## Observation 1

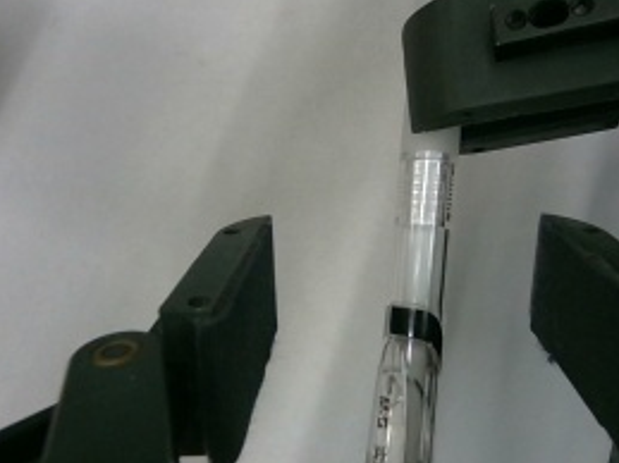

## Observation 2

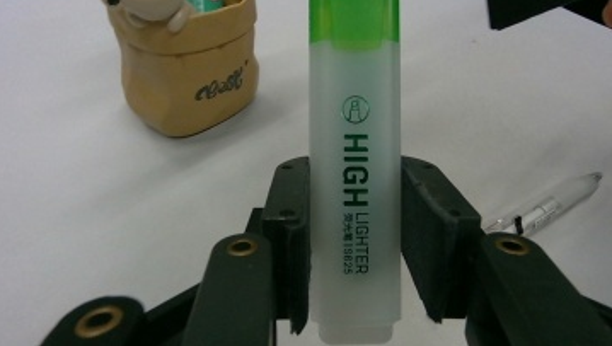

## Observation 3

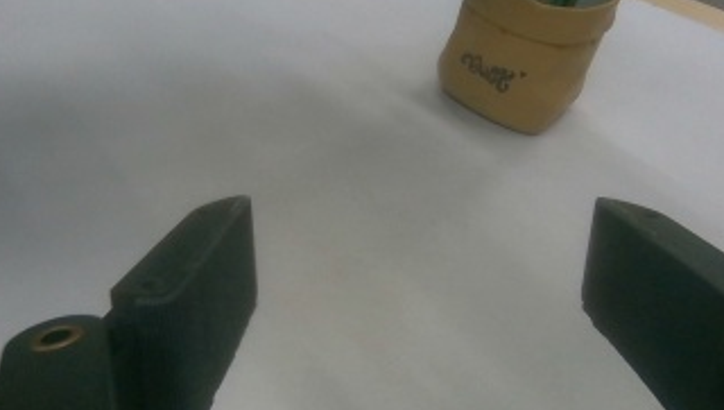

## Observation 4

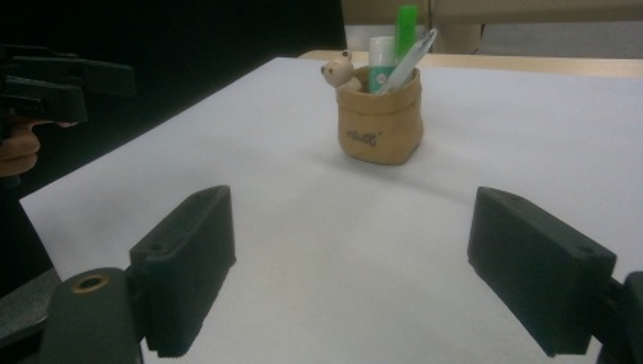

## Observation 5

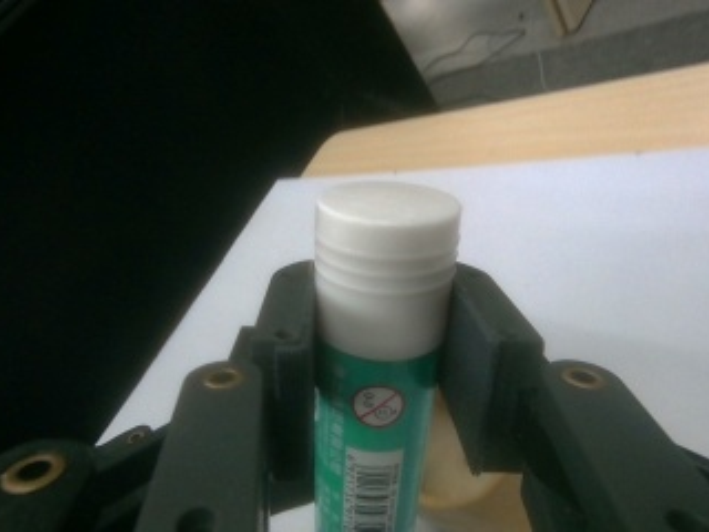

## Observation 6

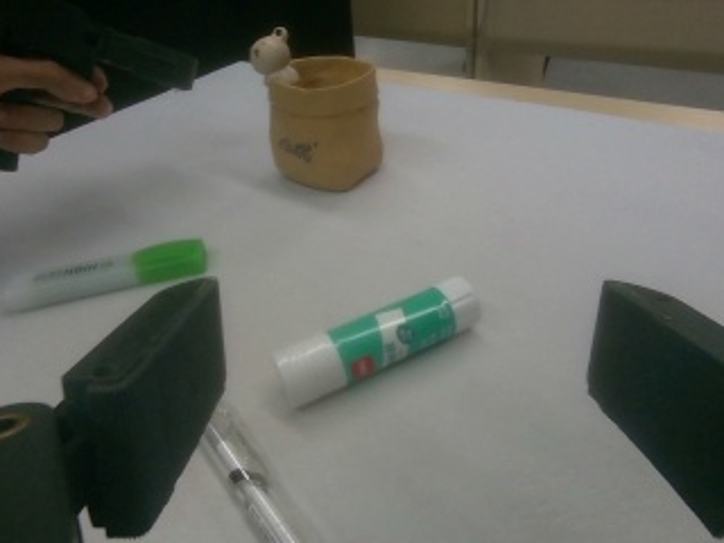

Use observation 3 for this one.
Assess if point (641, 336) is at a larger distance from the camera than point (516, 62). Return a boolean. false
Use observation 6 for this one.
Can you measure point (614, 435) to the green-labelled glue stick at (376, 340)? Roughly 0.101 metres in a straight line.
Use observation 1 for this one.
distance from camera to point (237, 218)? Roughly 0.191 metres from the viewpoint.
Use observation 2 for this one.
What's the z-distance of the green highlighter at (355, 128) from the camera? It's about 0.082 metres away.
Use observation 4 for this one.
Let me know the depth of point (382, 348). Roughly 0.193 metres from the viewpoint.
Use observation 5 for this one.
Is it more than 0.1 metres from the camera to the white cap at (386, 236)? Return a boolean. false
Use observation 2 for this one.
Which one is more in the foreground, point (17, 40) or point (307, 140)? Going with point (307, 140).
